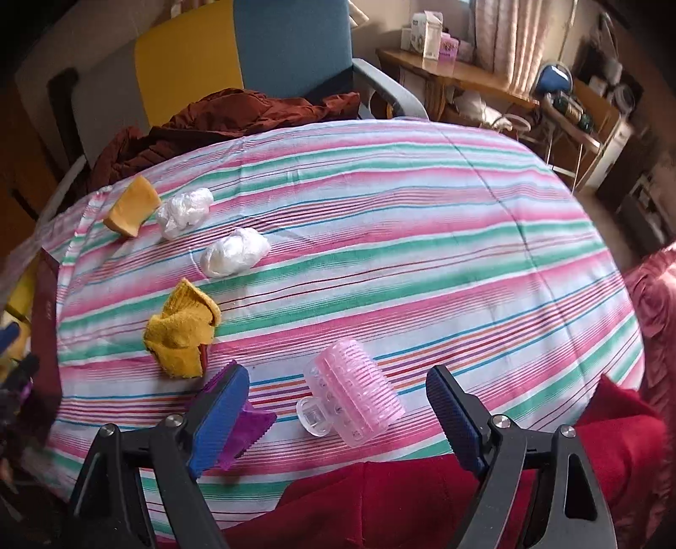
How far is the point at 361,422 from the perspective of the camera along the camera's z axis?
14.4 centimetres

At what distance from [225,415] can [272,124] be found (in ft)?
1.520

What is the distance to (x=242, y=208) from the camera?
272 millimetres

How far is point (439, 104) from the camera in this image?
62.2 centimetres

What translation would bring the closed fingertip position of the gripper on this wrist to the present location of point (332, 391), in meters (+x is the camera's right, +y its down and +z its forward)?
(-0.004, 0.024, 0.027)

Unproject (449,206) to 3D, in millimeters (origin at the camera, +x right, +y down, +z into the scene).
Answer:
(130, -103, 268)

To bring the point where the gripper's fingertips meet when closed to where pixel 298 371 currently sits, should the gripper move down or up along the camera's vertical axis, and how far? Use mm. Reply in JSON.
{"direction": "down", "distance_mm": 21}

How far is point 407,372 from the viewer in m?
0.187

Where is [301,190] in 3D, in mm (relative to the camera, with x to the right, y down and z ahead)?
(-41, -121, 280)

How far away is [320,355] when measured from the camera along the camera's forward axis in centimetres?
16.5

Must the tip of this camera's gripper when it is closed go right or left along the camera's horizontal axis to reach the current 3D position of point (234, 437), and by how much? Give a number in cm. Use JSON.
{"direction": "left", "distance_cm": 6.8}

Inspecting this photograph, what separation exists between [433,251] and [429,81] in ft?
2.287

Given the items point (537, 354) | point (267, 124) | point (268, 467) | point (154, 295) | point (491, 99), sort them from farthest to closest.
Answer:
1. point (491, 99)
2. point (267, 124)
3. point (154, 295)
4. point (537, 354)
5. point (268, 467)

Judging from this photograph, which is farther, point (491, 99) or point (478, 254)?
point (491, 99)

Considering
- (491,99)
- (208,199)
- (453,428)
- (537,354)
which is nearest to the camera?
(453,428)

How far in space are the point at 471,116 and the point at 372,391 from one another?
3.131 ft

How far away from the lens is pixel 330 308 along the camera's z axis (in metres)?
0.213

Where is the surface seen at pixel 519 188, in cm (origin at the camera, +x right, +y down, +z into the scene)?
(27.1, -16.0, 29.2)

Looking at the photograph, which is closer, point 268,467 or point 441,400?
point 441,400

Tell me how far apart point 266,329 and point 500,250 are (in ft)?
0.823

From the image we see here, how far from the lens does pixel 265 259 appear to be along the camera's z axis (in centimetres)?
23.8

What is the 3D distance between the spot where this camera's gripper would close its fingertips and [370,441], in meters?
0.077

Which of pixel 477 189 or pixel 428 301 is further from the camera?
pixel 477 189

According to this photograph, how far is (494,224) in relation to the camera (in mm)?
257

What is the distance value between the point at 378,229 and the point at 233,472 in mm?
250

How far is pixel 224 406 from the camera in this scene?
86mm

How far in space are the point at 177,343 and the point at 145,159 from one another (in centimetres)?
49.2
